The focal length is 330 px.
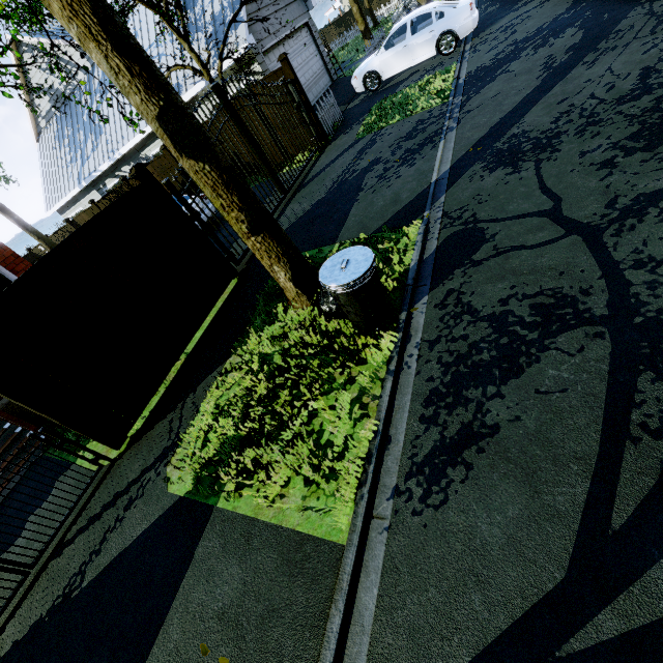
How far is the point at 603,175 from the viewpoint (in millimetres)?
3984

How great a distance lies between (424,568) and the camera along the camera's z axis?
2.36m

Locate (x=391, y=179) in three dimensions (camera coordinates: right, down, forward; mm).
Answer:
(1235, -3147, 6875)

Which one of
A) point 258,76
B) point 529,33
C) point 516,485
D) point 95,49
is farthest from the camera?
point 258,76

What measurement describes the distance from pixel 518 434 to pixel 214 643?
2951 millimetres

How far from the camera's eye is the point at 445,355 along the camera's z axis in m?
3.44

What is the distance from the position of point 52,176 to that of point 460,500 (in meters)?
27.0

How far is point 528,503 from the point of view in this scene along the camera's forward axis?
2293 mm

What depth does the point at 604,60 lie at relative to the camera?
18.9 ft

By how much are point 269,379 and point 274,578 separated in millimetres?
2247

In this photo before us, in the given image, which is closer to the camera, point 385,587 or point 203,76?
point 385,587

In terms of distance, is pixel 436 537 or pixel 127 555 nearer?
pixel 436 537

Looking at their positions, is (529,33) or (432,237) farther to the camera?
(529,33)

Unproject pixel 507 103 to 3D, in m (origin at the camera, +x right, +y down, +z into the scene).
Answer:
(3.51, -4.56, 6.62)

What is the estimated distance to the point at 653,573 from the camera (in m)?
1.82

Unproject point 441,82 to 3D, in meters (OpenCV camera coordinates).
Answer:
(3.06, -6.90, 9.18)

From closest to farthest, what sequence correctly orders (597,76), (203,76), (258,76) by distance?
(597,76) → (203,76) → (258,76)

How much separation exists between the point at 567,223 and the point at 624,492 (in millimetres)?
2936

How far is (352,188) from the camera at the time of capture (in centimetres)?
751

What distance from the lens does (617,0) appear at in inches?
282

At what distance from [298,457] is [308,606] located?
1206 mm

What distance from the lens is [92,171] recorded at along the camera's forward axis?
17125 mm

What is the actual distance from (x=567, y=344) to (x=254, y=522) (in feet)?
10.8
